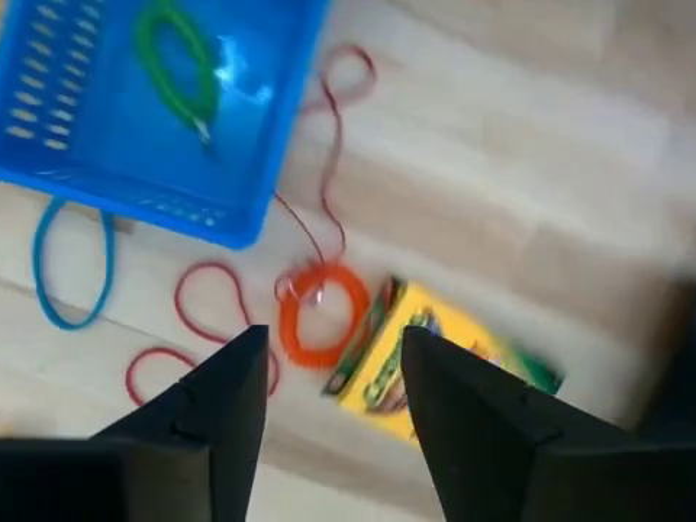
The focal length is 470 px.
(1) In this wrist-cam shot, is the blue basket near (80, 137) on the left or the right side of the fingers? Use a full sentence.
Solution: Relative to the gripper, the blue basket near (80, 137) is on the left.
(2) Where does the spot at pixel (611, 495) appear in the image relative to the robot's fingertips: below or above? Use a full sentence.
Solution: The spot at pixel (611, 495) appears below the robot's fingertips in the image.
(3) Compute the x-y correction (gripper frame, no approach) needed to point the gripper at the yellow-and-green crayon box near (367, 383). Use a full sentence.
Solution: The alignment correction needed for the yellow-and-green crayon box near (367, 383) in the gripper frame is 0.027 m right and 0.084 m down.
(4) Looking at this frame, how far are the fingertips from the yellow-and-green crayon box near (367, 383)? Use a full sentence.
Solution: The gap from the gripper tips to the yellow-and-green crayon box near (367, 383) is around 0.137 m.
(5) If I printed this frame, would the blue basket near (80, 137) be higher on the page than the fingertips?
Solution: Yes.
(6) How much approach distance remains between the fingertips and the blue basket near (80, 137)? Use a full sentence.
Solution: Measured along the approach axis, the fingertips are short of the blue basket near (80, 137) by 0.138 m.
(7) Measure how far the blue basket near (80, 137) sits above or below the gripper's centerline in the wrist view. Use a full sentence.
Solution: Seen from the wrist camera, the blue basket near (80, 137) sits off the gripper axis vertically, at 0.033 m up.
